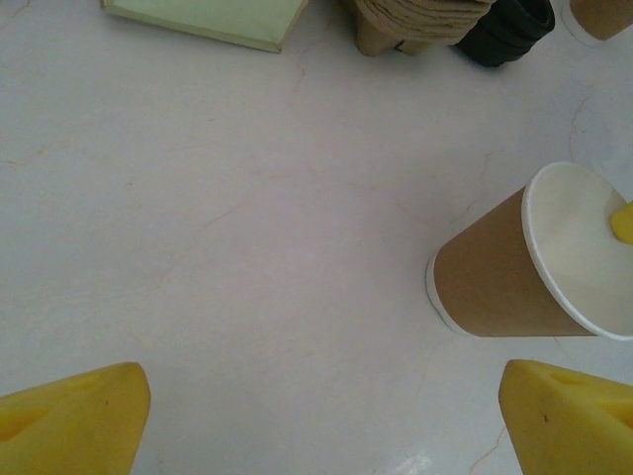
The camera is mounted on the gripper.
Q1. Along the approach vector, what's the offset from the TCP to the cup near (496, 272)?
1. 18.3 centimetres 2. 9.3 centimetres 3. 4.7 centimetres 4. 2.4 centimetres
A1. 2. 9.3 centimetres

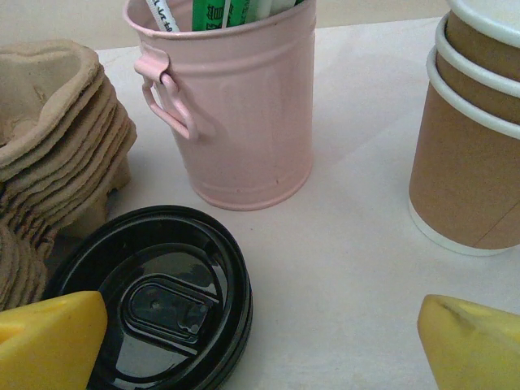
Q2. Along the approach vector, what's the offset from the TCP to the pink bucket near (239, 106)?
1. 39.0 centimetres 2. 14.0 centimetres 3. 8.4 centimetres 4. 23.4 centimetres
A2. 3. 8.4 centimetres

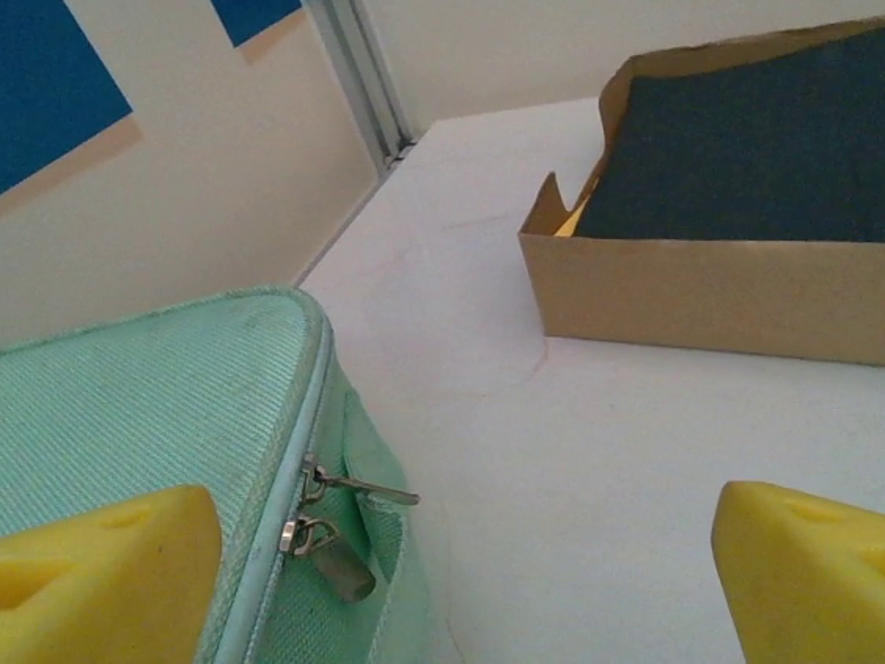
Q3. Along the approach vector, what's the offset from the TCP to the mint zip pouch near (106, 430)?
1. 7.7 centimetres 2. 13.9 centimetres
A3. 1. 7.7 centimetres

